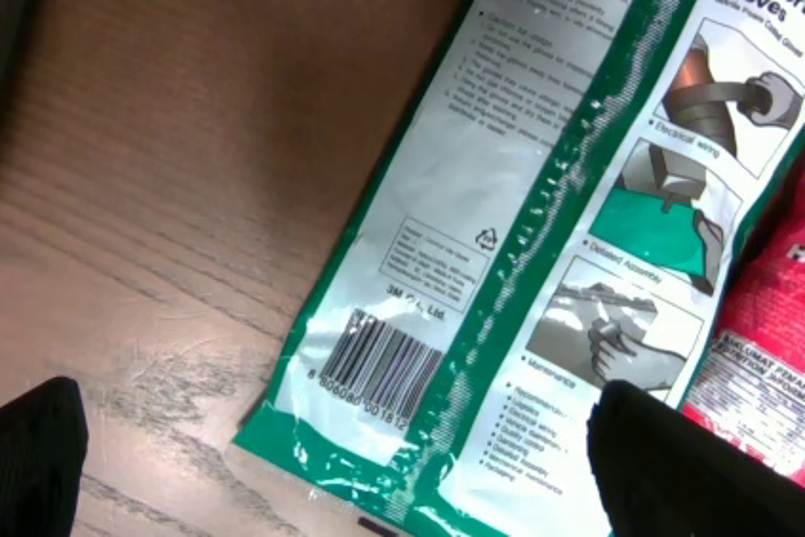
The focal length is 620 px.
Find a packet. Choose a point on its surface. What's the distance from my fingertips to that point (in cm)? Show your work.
Where the fingertips would meet: at (327, 414), depth ≈ 9.5 cm
Packet: at (609, 120), depth ≈ 21.7 cm
Forward = object depth − fingertip depth = 21.7 − 9.5 = 12.2 cm
Right of the fingertips ≈ 9.8 cm
Down from the fingertips ≈ -6.0 cm
Total distance = √(forward² + right² + down²) = √(12.2² + 9.8² + (-6.0)²) = 16.8 cm
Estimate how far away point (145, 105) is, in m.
0.231
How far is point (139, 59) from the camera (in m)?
0.231
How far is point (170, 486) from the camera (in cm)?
23.2
